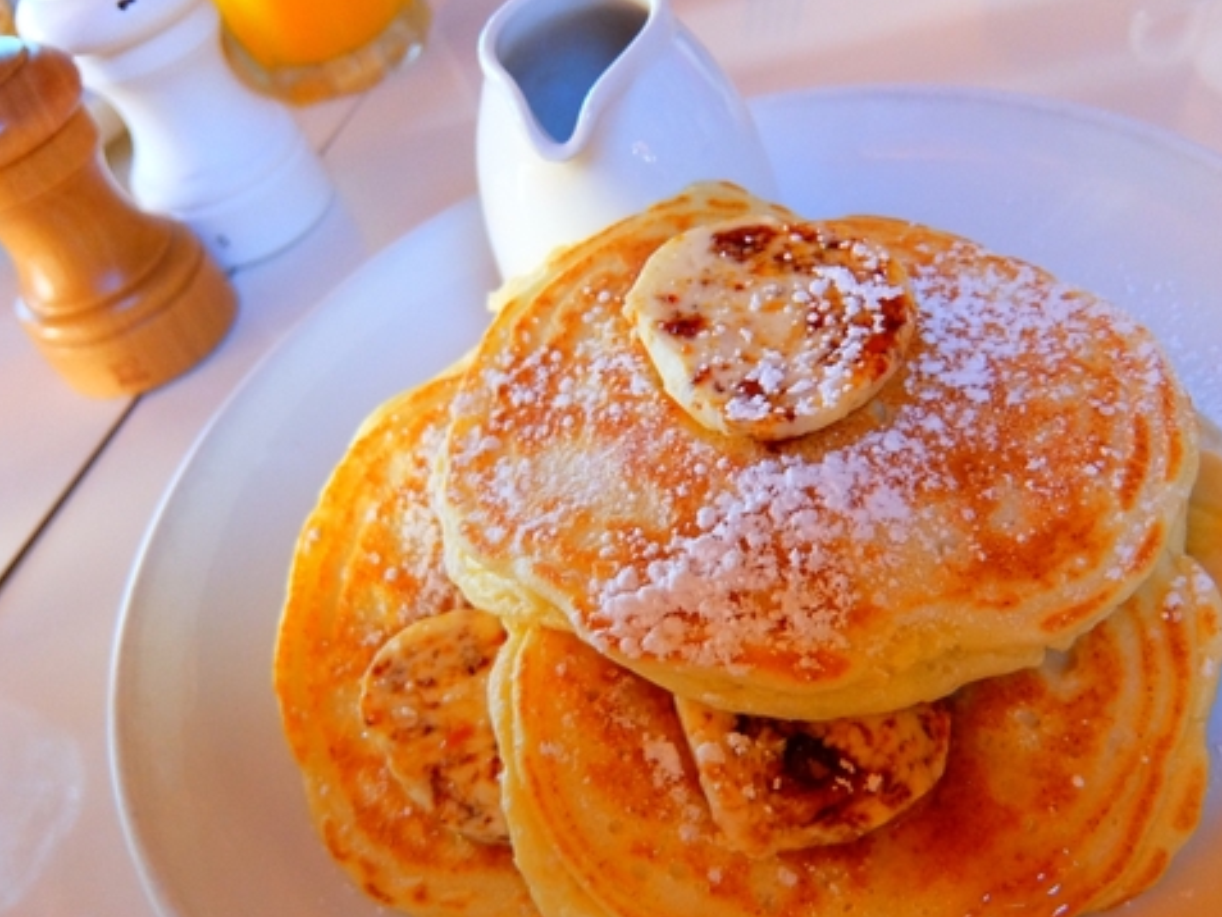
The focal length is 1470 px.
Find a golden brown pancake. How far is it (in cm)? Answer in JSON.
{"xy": [821, 513], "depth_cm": 25.2}
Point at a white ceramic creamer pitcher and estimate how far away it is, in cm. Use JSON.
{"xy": [598, 113], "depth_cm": 31.4}
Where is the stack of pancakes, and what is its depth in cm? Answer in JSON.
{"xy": [769, 608], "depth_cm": 24.6}
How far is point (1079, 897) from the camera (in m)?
0.24
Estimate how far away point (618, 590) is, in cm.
25.3
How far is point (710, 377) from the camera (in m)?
0.27
